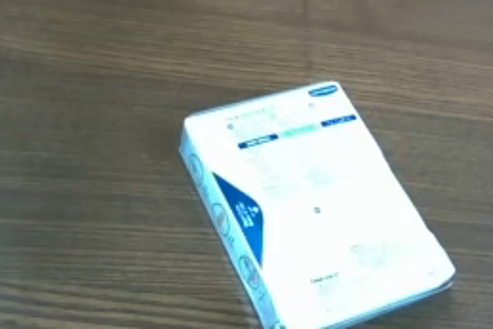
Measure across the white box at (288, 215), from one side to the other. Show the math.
Actual span ~ 8.0 cm
Edge pixels: (226, 245), (389, 168)
Span in the image = sqrt((389 - 226)**2 + (245 - 168)**2) = 180 px
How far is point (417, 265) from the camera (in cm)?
25.0
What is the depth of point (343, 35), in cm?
34.3
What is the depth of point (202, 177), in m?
0.27
